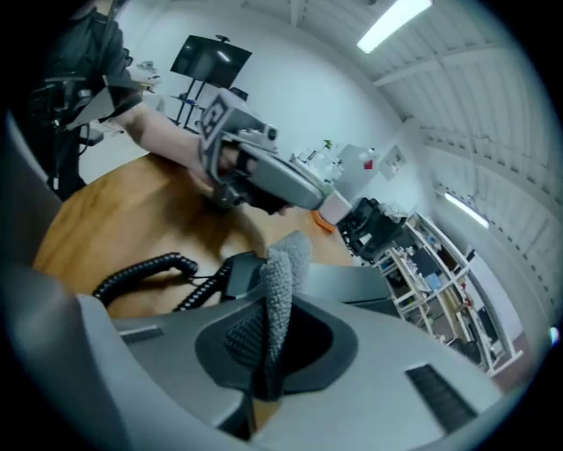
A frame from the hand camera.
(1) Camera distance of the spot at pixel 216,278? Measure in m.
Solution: Approx. 0.12 metres.
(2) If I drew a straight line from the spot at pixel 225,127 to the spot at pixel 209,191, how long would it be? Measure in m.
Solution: Approx. 0.12 metres.
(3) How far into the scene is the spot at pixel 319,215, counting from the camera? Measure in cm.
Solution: Approx. 45 centimetres.
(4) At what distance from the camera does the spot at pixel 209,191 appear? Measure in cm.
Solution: Approx. 22 centimetres.
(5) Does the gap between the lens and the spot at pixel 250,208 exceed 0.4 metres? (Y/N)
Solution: N.
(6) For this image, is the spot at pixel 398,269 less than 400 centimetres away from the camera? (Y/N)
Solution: Y.
